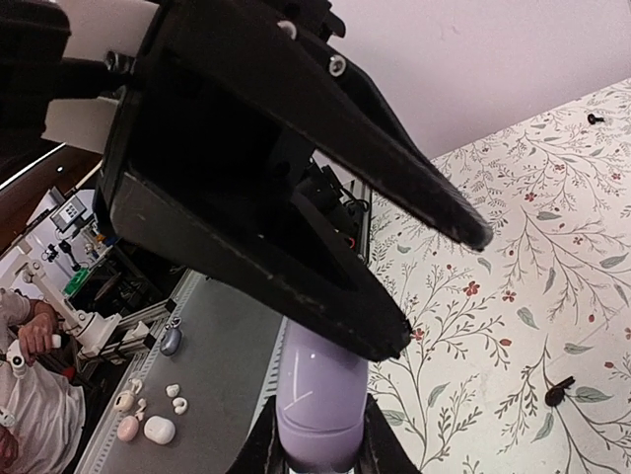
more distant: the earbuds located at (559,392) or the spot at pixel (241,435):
the spot at pixel (241,435)
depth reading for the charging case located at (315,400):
6 cm
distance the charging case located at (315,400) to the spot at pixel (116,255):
353 cm
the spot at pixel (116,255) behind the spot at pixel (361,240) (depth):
244 cm
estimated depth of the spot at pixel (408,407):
27 cm
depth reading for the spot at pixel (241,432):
34 cm
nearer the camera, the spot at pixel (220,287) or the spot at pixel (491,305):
the spot at pixel (491,305)
